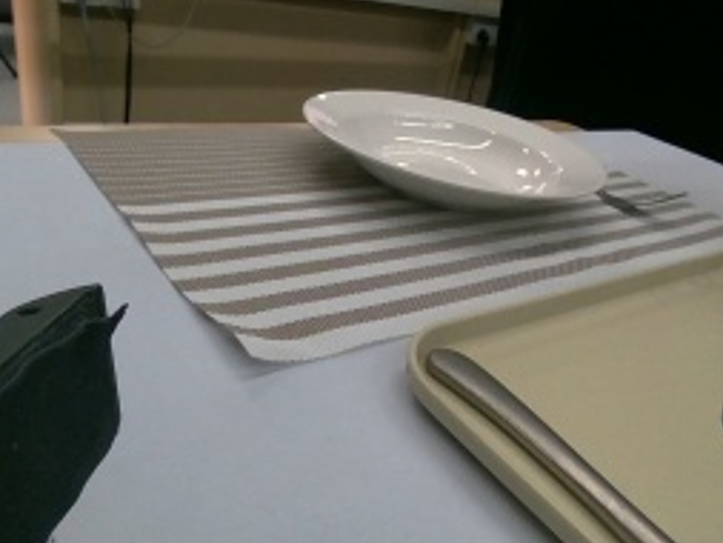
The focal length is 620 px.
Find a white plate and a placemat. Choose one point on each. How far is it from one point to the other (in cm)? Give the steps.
White plate: pixel (461, 155), depth ≈ 49.0 cm
Placemat: pixel (318, 261), depth ≈ 31.2 cm
Offset across the image ≈ 13.9 cm
Depth offset = 49.0 − 31.2 = 17.8 cm
Distance = √(offset across the image² + depth offset²) = √(13.9² + 17.8²) = 22.6 cm
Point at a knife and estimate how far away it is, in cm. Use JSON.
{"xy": [458, 372], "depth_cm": 23.5}
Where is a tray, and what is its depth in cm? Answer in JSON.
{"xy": [610, 352], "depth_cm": 28.0}
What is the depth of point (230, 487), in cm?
18.1
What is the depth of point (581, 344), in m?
0.282
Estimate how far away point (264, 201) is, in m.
0.367
